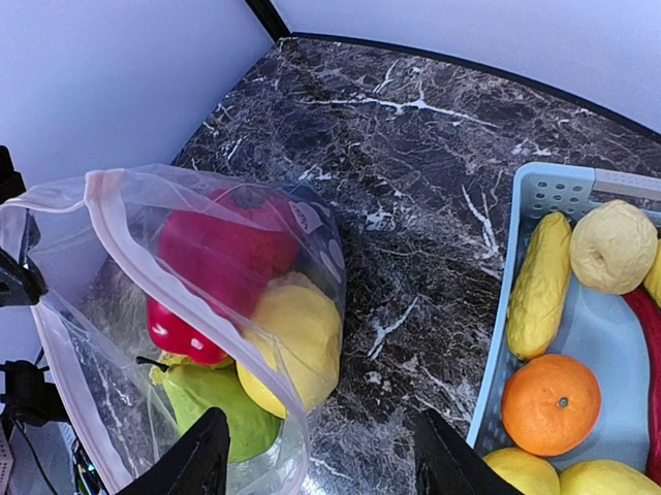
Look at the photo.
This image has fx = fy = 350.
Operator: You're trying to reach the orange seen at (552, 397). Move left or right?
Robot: From the hand's current position, the orange seen at (552, 397) is to the right.
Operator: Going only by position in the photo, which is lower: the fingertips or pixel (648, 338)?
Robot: In the photo, the fingertips appear lower than pixel (648, 338).
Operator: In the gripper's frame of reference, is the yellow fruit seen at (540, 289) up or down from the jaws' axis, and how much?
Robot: The TCP, moving up or down in the gripper frame to center on the yellow fruit seen at (540, 289), needs to go 1.5 in down.
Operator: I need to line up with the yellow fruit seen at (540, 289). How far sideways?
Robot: The side offset from the fingertips to the yellow fruit seen at (540, 289) works out to 6.4 in right.
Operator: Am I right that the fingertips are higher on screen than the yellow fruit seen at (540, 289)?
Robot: No.
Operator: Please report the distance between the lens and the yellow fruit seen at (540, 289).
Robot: The depth of the yellow fruit seen at (540, 289) is 8.9 in.
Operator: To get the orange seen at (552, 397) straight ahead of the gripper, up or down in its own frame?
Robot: For pointing at the orange seen at (552, 397), the required vertical shift in the gripper's frame is down.
